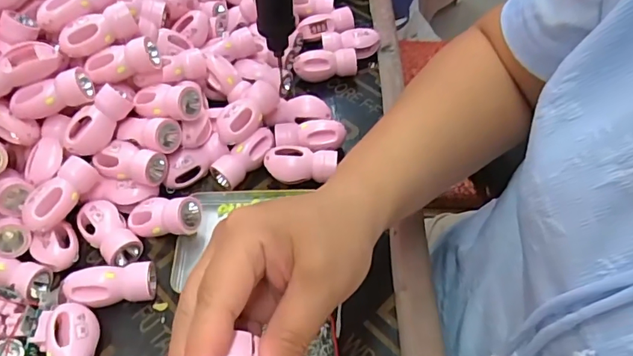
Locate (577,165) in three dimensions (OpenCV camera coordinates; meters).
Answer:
(0.122, -0.006, 0.231)

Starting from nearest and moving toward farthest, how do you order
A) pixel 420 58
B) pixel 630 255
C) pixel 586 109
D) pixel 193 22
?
pixel 630 255
pixel 586 109
pixel 193 22
pixel 420 58

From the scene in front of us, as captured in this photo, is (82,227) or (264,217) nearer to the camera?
(264,217)

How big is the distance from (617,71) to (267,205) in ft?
0.60

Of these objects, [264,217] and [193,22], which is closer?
[264,217]

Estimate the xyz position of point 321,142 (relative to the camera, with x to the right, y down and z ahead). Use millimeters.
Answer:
(4, -34, 454)

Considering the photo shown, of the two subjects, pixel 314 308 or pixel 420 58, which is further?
pixel 420 58

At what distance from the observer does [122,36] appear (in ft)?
1.39

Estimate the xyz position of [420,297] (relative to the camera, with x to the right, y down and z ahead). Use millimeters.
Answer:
(79, 91, 375)

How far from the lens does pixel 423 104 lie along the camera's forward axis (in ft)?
1.13

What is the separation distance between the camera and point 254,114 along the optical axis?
0.44 m

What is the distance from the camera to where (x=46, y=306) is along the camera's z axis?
0.37 meters

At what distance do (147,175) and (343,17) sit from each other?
0.997 feet

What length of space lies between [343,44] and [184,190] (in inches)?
9.44

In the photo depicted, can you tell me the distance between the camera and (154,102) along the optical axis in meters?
0.41

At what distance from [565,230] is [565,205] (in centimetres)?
1.1

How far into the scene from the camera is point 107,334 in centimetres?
37.0

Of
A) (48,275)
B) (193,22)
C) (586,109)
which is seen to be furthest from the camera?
(193,22)

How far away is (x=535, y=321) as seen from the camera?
0.25 meters

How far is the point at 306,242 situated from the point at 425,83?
0.18m

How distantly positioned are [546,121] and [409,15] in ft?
3.37

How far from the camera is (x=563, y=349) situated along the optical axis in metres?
0.24

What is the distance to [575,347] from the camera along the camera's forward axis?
22.9cm
